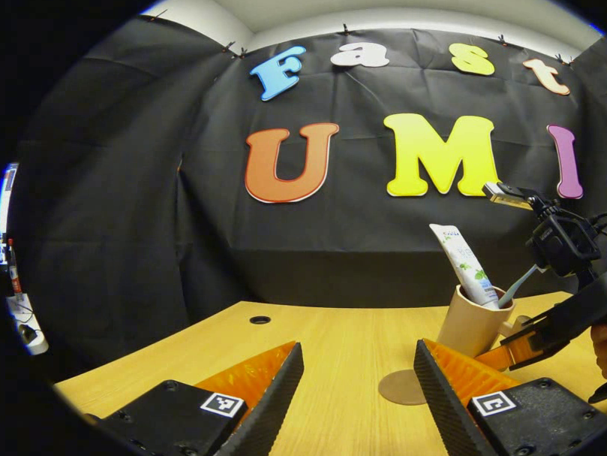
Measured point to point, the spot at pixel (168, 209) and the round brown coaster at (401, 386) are 72.1cm apart.
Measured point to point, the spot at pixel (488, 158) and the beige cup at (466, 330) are 57.5cm apart.
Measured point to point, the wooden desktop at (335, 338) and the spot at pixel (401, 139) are 59.2cm apart.
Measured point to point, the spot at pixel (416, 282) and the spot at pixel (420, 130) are 48.8cm apart.
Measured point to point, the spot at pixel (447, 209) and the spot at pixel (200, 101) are 92.1cm apart.
